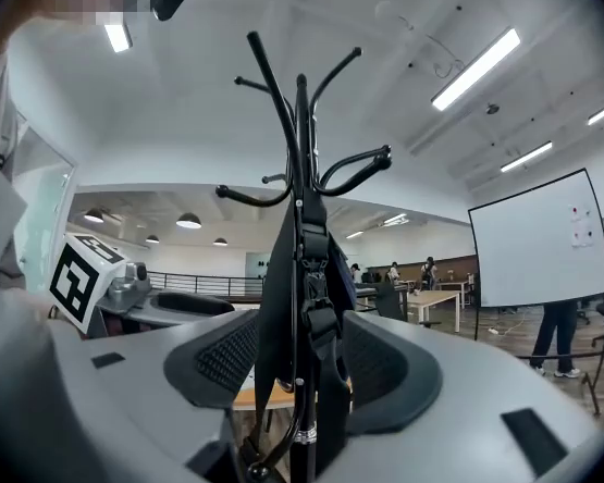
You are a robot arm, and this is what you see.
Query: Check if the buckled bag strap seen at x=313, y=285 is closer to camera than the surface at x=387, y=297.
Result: Yes.
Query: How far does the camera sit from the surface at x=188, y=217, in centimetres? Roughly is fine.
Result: That's 286 cm.
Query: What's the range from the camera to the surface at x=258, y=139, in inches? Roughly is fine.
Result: Approximately 72 in.
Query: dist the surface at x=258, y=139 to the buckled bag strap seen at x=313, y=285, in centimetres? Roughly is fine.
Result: Looks like 218 cm.
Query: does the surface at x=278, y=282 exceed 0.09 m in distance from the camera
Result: Yes.
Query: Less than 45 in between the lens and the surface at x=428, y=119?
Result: No.
